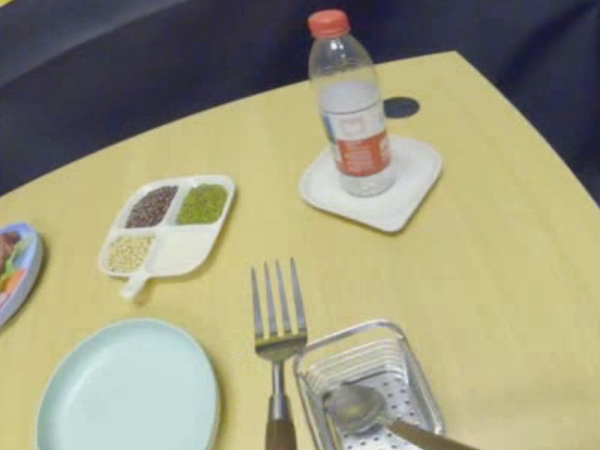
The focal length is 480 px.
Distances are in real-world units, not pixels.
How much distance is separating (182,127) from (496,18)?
63.0 cm

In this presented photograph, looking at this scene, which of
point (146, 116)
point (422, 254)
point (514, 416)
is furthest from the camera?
point (146, 116)

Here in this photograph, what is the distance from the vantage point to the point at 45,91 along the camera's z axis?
789 mm

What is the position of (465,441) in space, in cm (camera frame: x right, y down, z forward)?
(12.2, 17.4, 29.9)

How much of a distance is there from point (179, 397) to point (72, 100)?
708mm

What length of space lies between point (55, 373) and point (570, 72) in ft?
3.586

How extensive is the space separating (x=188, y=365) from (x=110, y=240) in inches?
9.75

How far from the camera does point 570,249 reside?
40.0cm

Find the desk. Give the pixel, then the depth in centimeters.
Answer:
(527, 271), 39.5 centimeters

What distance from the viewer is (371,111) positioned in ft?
1.403

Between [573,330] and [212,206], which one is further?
[212,206]

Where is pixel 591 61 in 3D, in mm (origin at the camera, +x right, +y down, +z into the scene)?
(594, -437, 817)

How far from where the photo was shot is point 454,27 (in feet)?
2.674

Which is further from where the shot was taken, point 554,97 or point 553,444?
point 554,97

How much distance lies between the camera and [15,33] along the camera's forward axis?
688 mm

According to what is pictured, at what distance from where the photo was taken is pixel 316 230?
50.2 cm

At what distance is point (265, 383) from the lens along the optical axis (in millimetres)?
383

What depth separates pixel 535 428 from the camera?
11.46 inches
